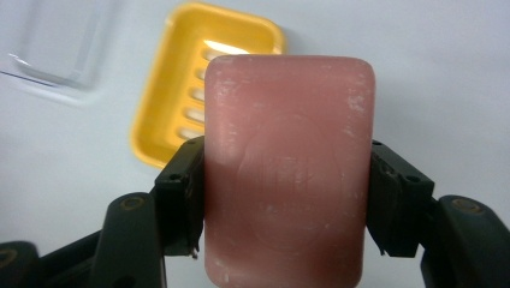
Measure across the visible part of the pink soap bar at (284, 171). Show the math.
Real size ~ 4.6 cm
Edge pixels: (206, 171), (368, 171)
Size in pixels = 368 - 206 = 162 px
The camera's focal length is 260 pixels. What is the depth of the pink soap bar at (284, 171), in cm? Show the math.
Distance = focal length * real size / size in pixels = 260 * 4.6 / 162 = 7.4 cm
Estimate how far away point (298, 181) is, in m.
0.070
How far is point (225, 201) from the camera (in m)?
0.074
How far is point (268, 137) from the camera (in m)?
0.069
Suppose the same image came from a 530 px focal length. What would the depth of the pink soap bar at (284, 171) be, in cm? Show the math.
Distance = focal length * real size / size in pixels = 530 * 4.6 / 162 = 15.0 cm
